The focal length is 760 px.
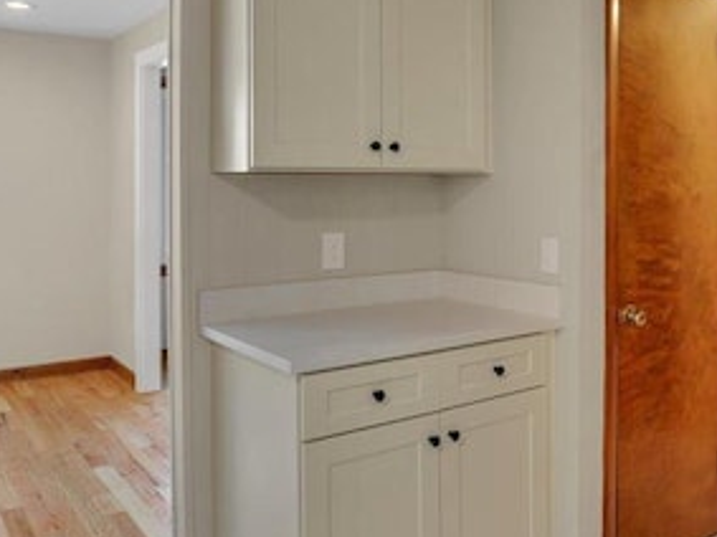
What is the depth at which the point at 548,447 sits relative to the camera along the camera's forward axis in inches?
97.8

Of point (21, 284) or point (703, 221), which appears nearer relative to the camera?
point (703, 221)

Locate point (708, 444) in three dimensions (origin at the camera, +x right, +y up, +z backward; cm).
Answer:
(133, -67, -276)

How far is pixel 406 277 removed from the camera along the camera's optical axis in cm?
289

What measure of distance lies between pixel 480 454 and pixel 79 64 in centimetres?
443

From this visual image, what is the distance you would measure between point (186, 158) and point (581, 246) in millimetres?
1270

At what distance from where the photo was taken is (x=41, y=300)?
5607mm

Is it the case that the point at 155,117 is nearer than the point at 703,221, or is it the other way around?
the point at 703,221

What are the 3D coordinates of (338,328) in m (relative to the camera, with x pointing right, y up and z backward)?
(-0.05, -0.18, -2.40)

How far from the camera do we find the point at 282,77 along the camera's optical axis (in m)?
2.26

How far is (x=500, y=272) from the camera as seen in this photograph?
2.66 meters

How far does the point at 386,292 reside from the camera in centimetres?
284

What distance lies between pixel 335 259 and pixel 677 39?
1.45m

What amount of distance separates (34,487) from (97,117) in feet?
9.13

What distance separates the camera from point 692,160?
2.58m

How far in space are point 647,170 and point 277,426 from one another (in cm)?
145

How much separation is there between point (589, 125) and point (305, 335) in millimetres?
1089

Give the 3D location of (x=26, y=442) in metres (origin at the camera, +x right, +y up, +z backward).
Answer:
(-1.69, -0.88, -4.38)

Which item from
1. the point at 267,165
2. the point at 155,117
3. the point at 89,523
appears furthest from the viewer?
the point at 155,117

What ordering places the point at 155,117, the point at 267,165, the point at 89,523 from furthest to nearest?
the point at 155,117 → the point at 89,523 → the point at 267,165

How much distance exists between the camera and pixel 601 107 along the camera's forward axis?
231 centimetres

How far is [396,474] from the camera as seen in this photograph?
217 cm

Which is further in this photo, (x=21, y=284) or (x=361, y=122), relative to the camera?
(x=21, y=284)
